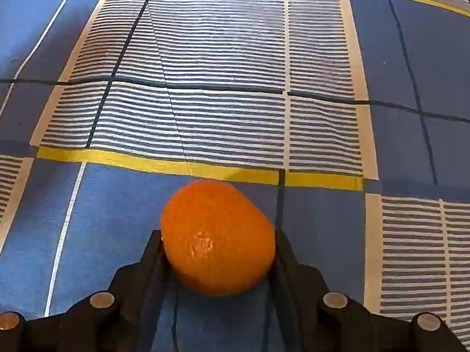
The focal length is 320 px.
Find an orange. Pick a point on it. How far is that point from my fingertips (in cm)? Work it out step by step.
Where the fingertips would meet: pixel (220, 242), depth ≈ 12.9 cm
Orange: pixel (218, 237), depth ≈ 9.4 cm
Forward = object depth - fingertip depth = 9.4 - 12.9 = -3.5 cm
Right of the fingertips ≈ -0.1 cm
Down from the fingertips ≈ -1.2 cm
Distance = sqrt(forward^2 + right^2 + down^2) = sqrt((-3.5)^2 + (-0.1)^2 + (-1.2)^2) = 3.7 cm
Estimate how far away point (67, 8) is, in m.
0.212
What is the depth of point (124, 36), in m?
0.188
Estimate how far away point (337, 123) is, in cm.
14.9
